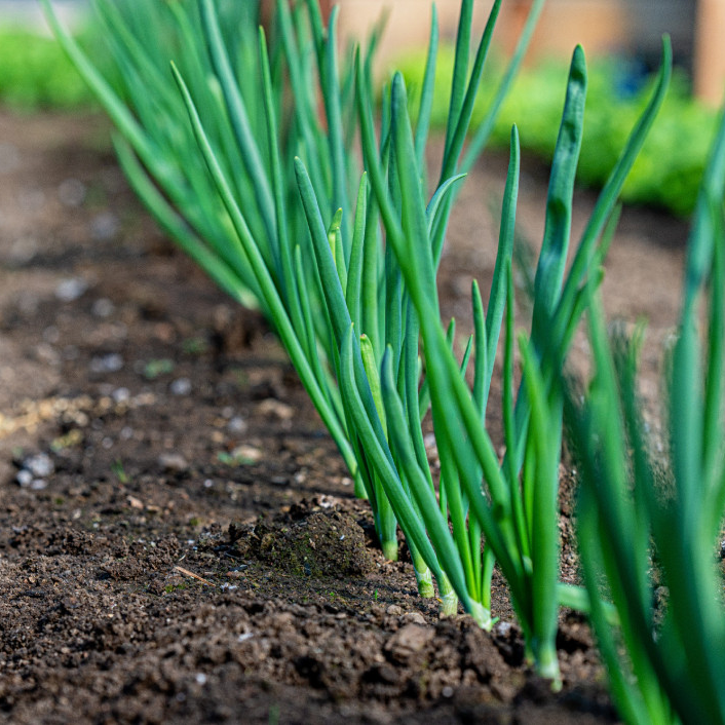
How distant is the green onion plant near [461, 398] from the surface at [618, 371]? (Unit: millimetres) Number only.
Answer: 65
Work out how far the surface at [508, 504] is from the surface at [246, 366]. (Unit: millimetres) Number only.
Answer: 424
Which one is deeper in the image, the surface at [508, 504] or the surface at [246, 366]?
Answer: surface at [246, 366]
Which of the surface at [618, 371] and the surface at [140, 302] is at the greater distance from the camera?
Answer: surface at [140, 302]
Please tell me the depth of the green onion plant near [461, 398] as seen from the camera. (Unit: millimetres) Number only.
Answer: 556
